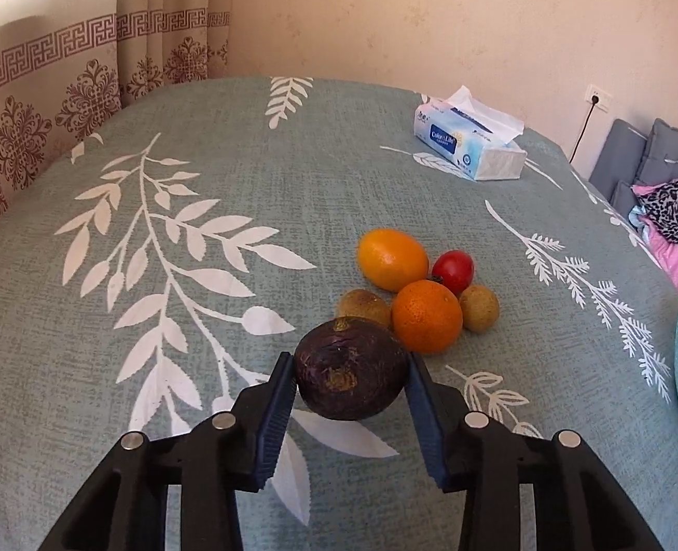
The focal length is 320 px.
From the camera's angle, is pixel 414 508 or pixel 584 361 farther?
pixel 584 361

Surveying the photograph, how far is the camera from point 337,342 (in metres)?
0.109

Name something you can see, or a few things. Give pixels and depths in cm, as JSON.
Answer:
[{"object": "yellow-orange citrus", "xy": [392, 259], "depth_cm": 18.2}, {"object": "desk", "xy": [93, 350], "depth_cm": 13.7}, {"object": "small brown fruit", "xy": [364, 305], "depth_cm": 16.1}, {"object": "red tomato", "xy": [453, 270], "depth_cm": 19.1}, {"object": "dark purple fruit", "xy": [350, 369], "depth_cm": 10.6}]

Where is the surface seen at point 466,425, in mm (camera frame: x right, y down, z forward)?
(32, 38, 71)

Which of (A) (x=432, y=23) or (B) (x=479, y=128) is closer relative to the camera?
(B) (x=479, y=128)

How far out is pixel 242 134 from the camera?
0.326 meters

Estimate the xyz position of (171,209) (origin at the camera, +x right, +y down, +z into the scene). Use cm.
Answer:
(-13.1, -5.2, 22.3)

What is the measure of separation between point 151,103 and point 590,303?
59.2 centimetres

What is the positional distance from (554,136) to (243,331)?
152.1 centimetres

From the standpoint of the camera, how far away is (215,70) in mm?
825

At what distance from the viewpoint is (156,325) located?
15.8cm

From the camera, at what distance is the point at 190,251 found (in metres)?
0.199

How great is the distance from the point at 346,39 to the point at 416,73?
0.914ft

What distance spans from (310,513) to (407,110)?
0.483 m

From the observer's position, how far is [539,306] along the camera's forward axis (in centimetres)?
20.5

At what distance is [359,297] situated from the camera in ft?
0.539

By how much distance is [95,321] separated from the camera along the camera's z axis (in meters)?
0.148

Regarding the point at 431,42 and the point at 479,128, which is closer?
the point at 479,128
